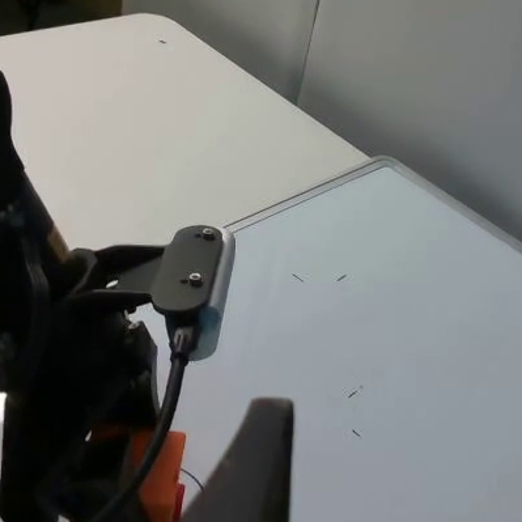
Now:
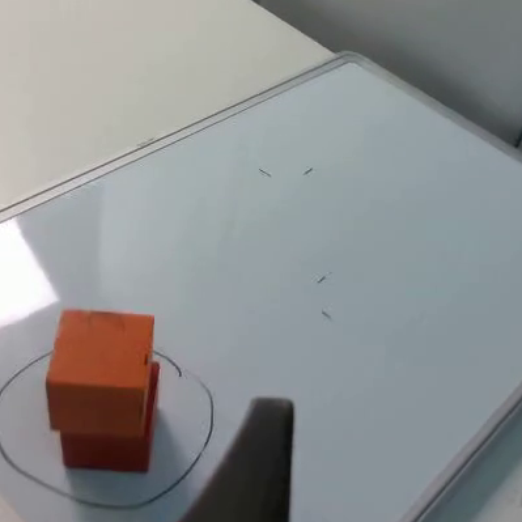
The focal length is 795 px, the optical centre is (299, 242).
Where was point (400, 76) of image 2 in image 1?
[434, 182]
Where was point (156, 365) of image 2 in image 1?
[182, 487]
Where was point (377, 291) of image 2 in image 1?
[409, 408]
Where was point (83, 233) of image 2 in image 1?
hidden
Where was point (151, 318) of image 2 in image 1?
[183, 436]
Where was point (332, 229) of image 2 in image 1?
[364, 340]
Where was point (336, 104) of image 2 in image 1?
[370, 209]
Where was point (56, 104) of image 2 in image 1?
[95, 200]
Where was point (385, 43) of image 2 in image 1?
[419, 150]
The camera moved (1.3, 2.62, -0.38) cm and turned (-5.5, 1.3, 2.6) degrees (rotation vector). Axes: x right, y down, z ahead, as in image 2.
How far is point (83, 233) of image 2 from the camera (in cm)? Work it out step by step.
In image 1: hidden, so can't triangulate
Estimated depth: about 63.1 cm
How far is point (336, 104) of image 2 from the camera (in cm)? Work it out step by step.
In image 1: (370, 209)
Lens distortion: small
Corrected for the turn = (370, 209) rotated by (5.5, -1.3, -2.6) degrees = (349, 129)
Disparity in y = 129 - 104 = 25 px
Pixels from centre = 129 - 242 = -113 px
Depth = (focal length * move down - pixels from centre * move ahead) / disparity = (795 * 2.62 - (-113) * (-0.38)) / 25 = (2082.9 - 42.94) / 25 = 2039.96 / 25 = 81.6 cm
